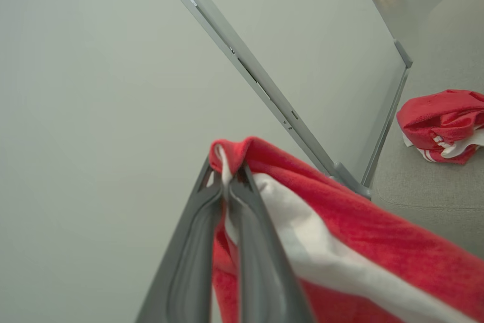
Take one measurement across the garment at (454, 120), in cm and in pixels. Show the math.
Physical size: about 13.0 cm
Endpoints: (453, 162), (455, 89)
Size in pixels = sqrt((455 - 453)^2 + (162 - 89)^2) = 73 px
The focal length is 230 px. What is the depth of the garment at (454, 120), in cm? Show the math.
Depth = focal length * physical size / size in pixels = 230 * 13.0 / 73 = 41.0 cm
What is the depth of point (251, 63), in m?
0.703
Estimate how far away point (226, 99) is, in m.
0.635
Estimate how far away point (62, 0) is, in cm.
44.5
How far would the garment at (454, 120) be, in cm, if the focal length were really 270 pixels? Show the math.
Depth = focal length * physical size / size in pixels = 270 * 13.0 / 73 = 48.1 cm
